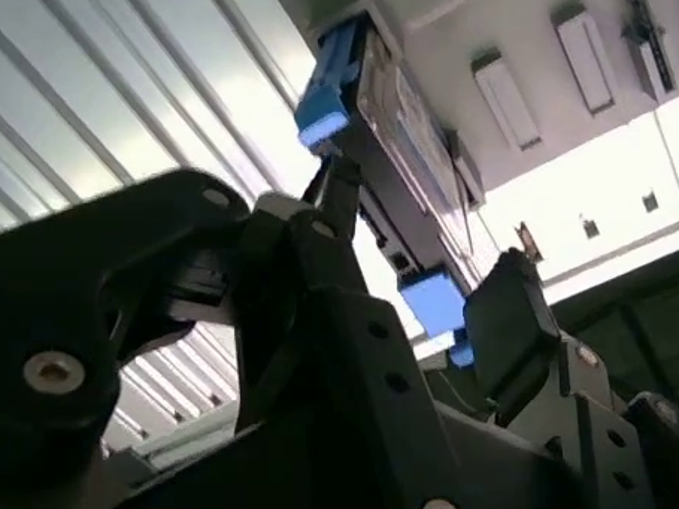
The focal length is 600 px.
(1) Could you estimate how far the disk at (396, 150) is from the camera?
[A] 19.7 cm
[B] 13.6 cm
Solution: A
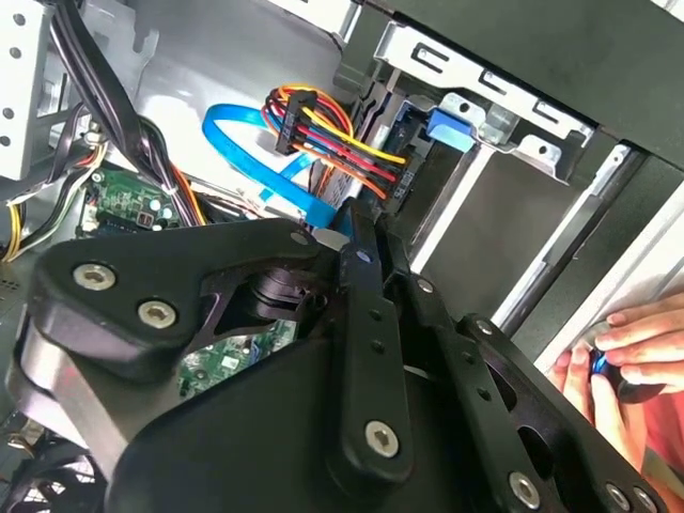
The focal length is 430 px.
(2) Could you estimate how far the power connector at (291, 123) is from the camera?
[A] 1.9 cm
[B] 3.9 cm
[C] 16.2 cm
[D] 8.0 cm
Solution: C
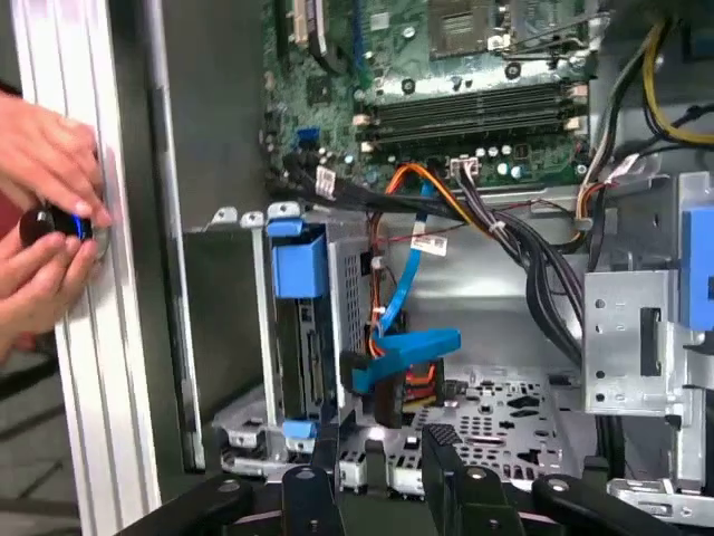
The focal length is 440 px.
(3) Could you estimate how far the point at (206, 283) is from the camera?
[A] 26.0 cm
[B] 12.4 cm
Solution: A
